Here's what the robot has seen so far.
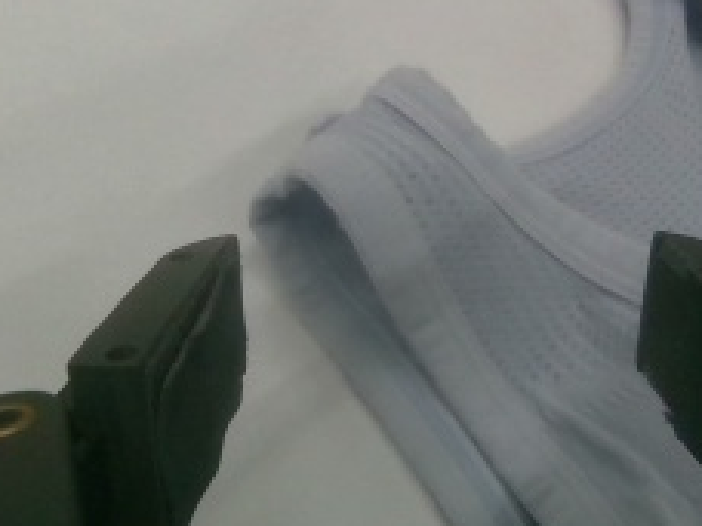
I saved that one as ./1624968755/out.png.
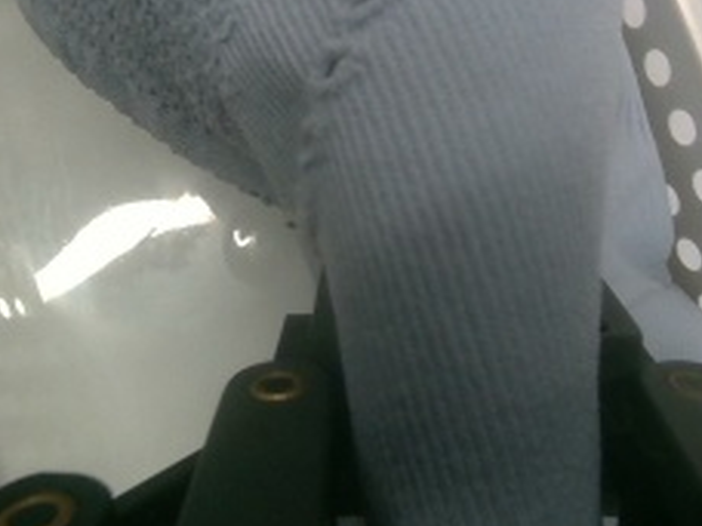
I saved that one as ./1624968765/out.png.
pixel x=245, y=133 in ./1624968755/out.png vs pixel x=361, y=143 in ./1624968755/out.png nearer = pixel x=361, y=143 in ./1624968755/out.png
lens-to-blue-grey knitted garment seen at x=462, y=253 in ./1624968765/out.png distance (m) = 0.07
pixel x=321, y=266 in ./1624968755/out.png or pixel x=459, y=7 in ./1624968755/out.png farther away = pixel x=459, y=7 in ./1624968755/out.png
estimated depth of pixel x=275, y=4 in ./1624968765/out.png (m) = 0.07
